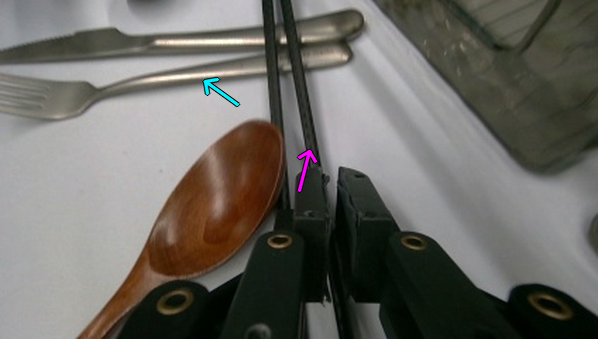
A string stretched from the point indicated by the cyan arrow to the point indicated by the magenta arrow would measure 2.7 in.
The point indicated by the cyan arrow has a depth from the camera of 5.9 in.
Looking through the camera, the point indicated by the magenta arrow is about 4.7 in away.
